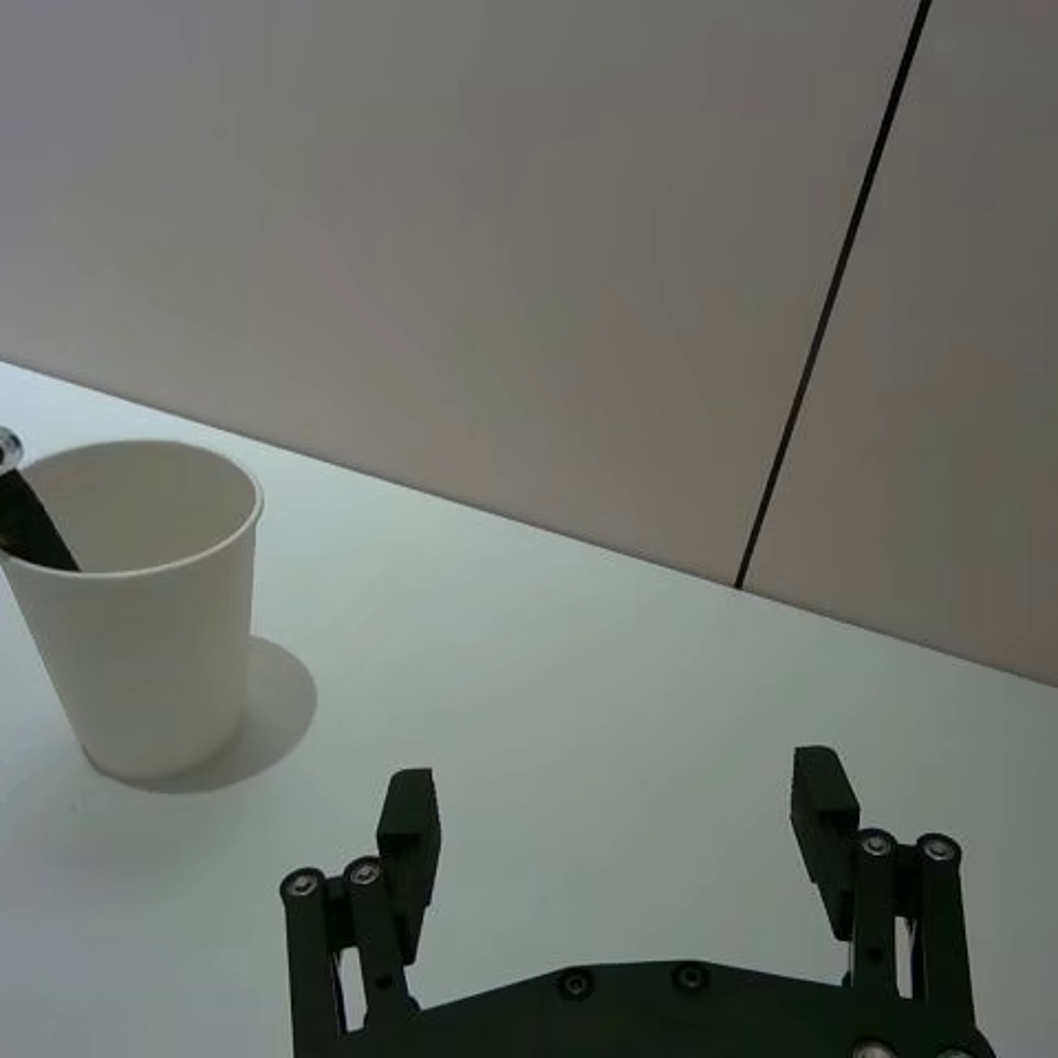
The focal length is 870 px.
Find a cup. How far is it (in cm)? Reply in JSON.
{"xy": [142, 633], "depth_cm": 28.8}
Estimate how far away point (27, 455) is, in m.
0.506
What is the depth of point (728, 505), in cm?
48.5
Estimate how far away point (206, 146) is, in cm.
46.6
